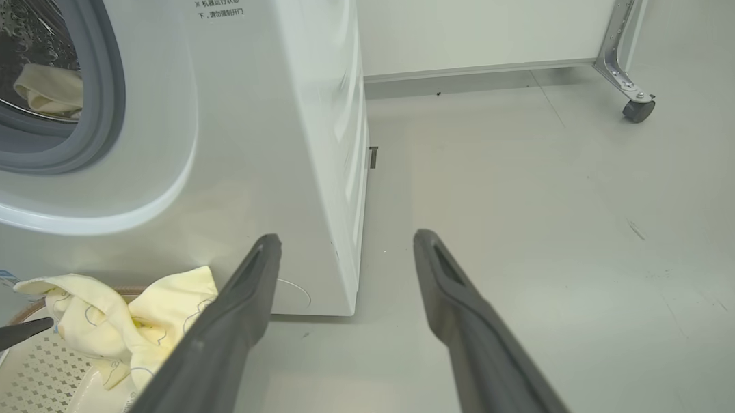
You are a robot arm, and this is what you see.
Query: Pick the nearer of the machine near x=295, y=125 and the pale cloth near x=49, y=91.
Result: The machine is closer to the camera.
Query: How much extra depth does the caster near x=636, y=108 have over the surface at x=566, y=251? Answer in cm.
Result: 19.7 centimetres farther.
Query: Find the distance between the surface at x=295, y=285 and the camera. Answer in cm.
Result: Somewhere near 42.8 centimetres.
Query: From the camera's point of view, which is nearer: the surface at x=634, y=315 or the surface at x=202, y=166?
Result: Should be the surface at x=202, y=166.
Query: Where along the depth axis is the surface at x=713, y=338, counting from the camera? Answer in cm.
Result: Approximately 45.6 centimetres.
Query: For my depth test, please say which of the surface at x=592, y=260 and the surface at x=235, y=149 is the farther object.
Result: It would be the surface at x=592, y=260.
